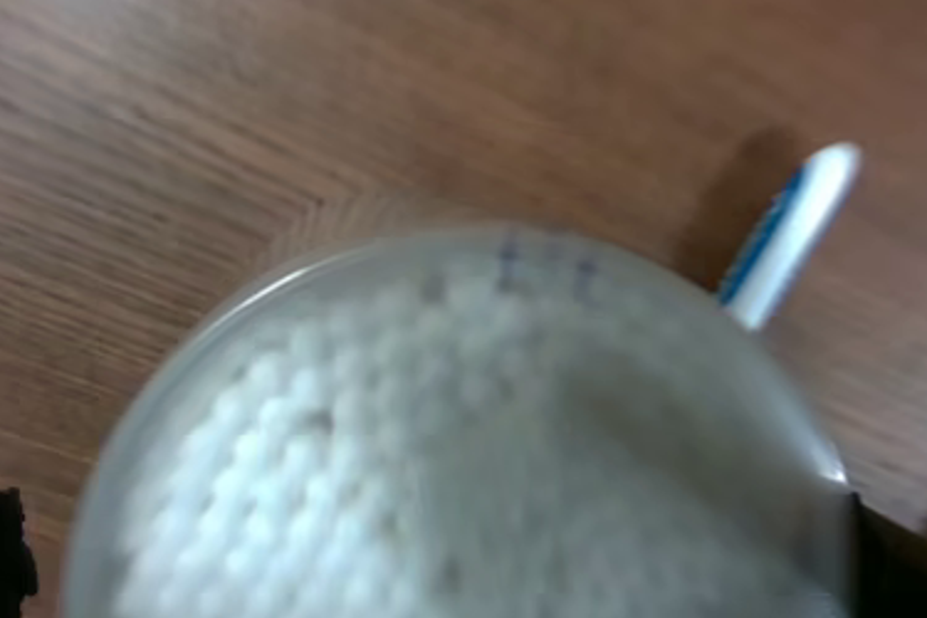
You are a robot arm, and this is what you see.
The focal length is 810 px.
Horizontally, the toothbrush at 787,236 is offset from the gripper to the right.
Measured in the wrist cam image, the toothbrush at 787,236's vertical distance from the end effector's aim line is 0.7 cm up.
